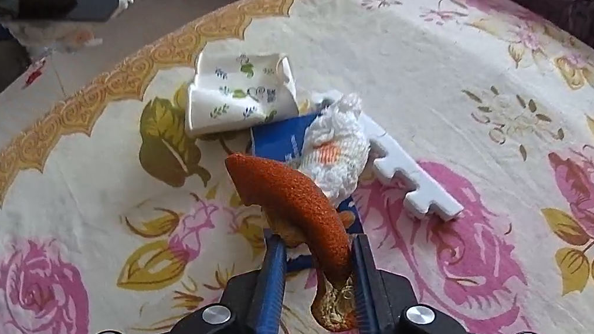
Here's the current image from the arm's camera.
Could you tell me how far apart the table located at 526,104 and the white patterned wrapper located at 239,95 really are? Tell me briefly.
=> approx 231 millimeters
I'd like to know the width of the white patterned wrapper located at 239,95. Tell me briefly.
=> Approximately 77 millimeters.
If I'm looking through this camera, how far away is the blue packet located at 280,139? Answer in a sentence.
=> I'd estimate 245 millimeters.
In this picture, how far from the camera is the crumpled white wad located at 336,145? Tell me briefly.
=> Roughly 204 millimeters.
